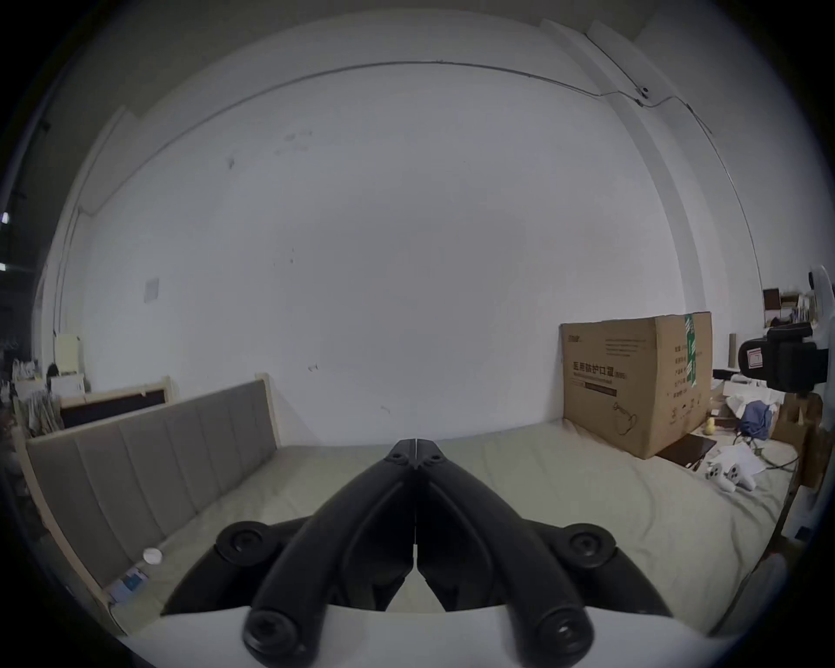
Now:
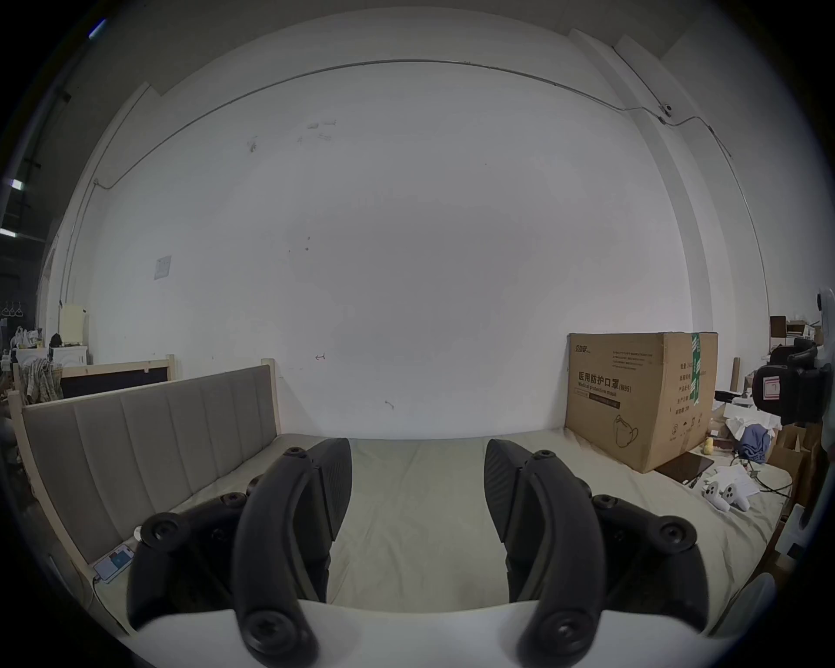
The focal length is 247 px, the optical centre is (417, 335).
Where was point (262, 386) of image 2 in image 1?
[258, 401]
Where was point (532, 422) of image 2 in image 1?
[530, 415]
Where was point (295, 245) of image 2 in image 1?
[280, 257]
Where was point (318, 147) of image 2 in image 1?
[297, 157]
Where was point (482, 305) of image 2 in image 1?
[470, 302]
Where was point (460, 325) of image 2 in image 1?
[450, 325]
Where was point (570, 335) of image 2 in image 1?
[562, 326]
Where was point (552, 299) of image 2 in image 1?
[541, 291]
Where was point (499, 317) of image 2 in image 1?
[488, 314]
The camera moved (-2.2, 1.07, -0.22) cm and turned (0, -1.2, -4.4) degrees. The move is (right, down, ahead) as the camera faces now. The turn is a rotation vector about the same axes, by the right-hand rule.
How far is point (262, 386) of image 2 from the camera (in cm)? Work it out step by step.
Same point in image 1: (258, 401)
Lens distortion: too large to triangulate
Depth: about 98.3 cm
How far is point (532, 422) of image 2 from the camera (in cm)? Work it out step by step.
Same point in image 1: (530, 415)
Lens distortion: too large to triangulate
Depth: about 114.0 cm
